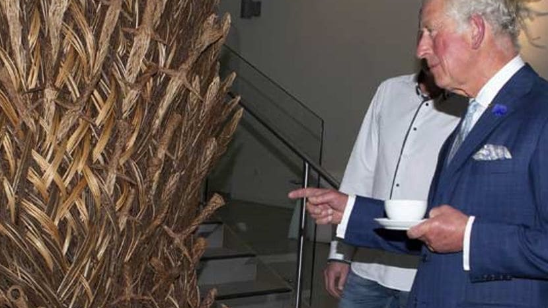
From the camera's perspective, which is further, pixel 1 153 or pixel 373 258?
pixel 373 258

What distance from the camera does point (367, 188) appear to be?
3185 millimetres

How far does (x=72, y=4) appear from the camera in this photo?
2.44 metres

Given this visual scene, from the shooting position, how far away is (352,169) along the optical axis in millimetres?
3211

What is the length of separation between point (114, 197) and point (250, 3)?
34.4 feet

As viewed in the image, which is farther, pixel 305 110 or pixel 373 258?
pixel 305 110

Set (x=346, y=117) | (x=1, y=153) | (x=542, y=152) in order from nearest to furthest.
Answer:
1. (x=542, y=152)
2. (x=1, y=153)
3. (x=346, y=117)

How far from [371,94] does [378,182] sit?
8121mm

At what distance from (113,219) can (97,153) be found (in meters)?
0.17

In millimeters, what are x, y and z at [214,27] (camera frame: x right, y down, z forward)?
(-165, -346, 2776)

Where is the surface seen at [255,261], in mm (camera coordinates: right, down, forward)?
(-105, 604, 5635)

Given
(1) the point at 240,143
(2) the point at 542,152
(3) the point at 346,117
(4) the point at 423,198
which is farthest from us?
(3) the point at 346,117

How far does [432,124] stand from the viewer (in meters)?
2.95

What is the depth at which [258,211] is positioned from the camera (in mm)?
6586

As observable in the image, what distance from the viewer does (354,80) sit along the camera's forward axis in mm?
11467

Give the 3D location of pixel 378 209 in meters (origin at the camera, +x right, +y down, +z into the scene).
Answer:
(0.25, 0.13, 2.40)

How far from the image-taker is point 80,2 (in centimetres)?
246

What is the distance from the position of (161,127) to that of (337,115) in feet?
30.0

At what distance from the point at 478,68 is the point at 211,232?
3.61 meters

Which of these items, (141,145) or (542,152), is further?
(141,145)

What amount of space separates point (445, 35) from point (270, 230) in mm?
4461

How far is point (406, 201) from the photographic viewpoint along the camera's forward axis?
1971mm

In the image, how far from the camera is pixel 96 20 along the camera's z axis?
248 cm
